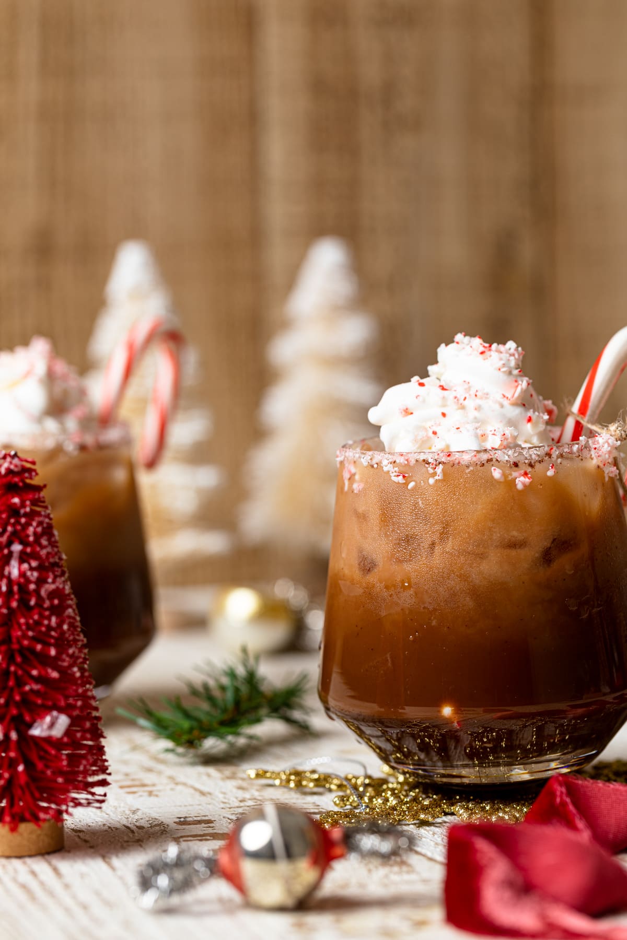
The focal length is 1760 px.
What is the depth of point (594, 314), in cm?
112.5
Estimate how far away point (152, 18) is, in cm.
105.4
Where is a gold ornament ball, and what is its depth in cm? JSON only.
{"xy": [252, 620], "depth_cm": 76.9}
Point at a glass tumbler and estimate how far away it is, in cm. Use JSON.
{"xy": [101, 542], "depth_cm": 65.4}
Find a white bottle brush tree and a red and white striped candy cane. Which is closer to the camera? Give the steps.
White bottle brush tree: pixel (186, 430), depth: about 96.7 cm
Red and white striped candy cane: pixel (161, 383), depth: about 77.7 cm
Comparison: 77.7 < 96.7
Closer: red and white striped candy cane
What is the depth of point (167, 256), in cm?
106.9
